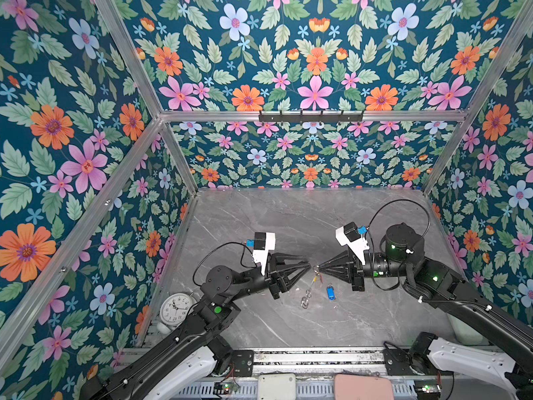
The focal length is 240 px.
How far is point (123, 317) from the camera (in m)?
0.782
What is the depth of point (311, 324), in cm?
83.4
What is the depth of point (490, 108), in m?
0.865
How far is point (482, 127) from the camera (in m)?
0.899
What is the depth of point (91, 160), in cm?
67.2
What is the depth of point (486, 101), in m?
0.881
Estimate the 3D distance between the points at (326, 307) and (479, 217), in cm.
66.9
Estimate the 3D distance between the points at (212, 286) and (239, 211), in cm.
68.1
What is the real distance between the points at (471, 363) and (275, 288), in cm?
46.9
